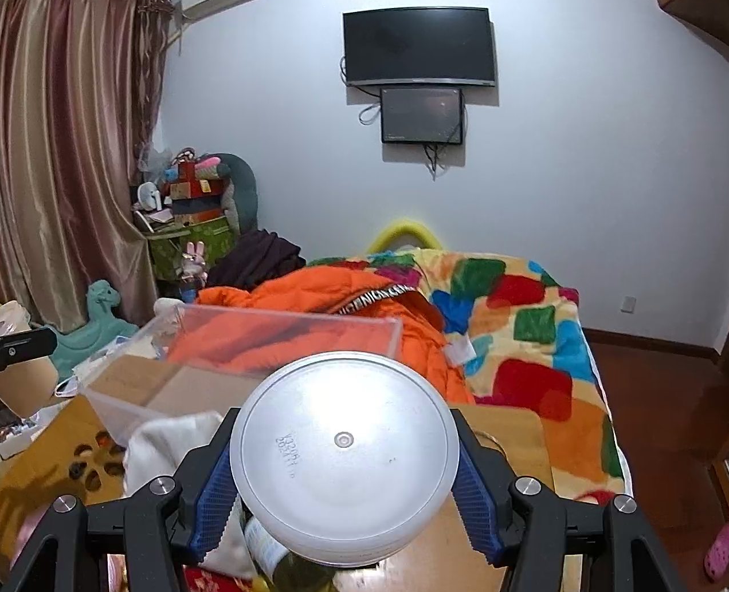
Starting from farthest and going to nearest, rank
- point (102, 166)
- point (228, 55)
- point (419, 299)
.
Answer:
point (228, 55) → point (102, 166) → point (419, 299)

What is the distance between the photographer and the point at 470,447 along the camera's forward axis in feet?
0.289

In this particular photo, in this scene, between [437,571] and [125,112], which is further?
[125,112]

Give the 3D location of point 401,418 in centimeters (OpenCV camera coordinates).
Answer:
(1.1, 3.4, 9.4)

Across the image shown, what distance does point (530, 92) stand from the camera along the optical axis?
1.374m

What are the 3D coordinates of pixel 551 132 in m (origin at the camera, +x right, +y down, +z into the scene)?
(0.914, -0.811, 1.421)

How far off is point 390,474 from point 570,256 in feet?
6.223

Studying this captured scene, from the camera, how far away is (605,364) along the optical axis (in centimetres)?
152.2

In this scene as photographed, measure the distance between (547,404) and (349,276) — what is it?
38.8cm

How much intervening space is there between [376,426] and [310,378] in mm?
25

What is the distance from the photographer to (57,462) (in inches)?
8.65

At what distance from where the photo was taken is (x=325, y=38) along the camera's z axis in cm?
151.4

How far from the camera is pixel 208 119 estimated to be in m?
1.848

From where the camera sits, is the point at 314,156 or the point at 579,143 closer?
the point at 579,143

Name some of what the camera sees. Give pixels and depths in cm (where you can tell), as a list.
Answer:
- wooden table (508, 440): 27.9 cm
- green glass bottle (291, 567)
- white cloth bag (164, 445): 18.1 cm

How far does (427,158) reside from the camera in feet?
5.447

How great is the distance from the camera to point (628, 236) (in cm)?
147.1

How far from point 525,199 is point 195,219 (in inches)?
66.64
